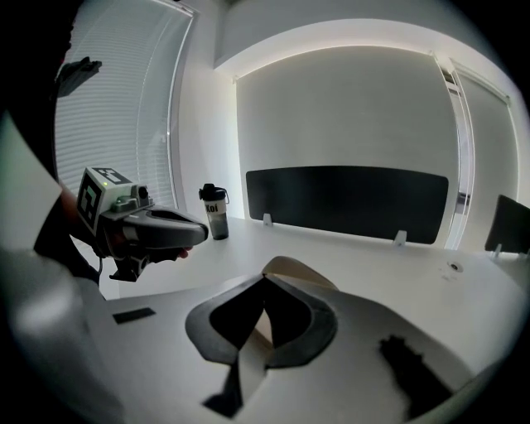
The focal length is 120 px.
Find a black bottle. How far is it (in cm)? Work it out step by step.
Position in the image: (214, 211)
Edges: (209, 183), (227, 237)
Span in the image = √((227 - 209)² + (237 - 183)²) = 57 px
True span ≈ 20.6 cm
Depth = focal length × true span / span in the image = 120 × 20.6 / 57 = 43.4 cm
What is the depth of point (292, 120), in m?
0.540
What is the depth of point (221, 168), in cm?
70.2
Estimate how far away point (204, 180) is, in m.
0.627
